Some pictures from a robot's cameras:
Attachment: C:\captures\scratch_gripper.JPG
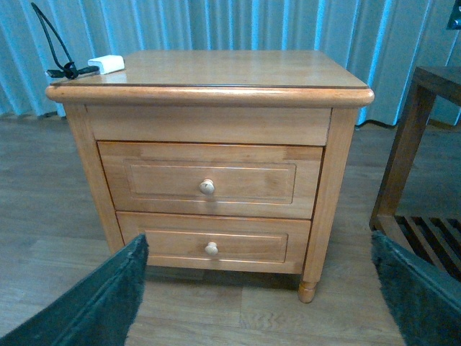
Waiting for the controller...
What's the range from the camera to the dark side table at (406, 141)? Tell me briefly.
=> 0.731 m.
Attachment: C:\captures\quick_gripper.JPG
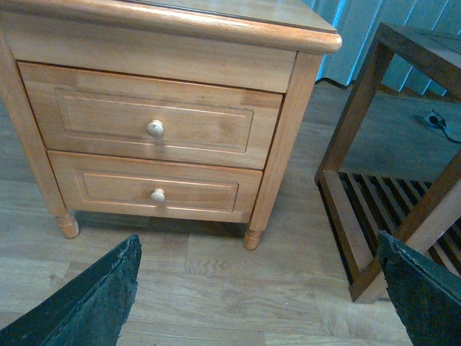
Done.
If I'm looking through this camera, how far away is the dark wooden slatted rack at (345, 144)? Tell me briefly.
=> Maybe 0.839 m.
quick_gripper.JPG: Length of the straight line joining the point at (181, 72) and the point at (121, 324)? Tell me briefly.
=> About 0.360 m apart.
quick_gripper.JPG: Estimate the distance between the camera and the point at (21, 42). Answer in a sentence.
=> The point at (21, 42) sits about 0.361 m away.
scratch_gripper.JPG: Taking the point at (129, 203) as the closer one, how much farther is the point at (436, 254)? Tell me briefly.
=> Close to 0.201 m.
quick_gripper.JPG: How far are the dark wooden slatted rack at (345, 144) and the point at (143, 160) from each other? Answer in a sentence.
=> They're about 0.601 m apart.
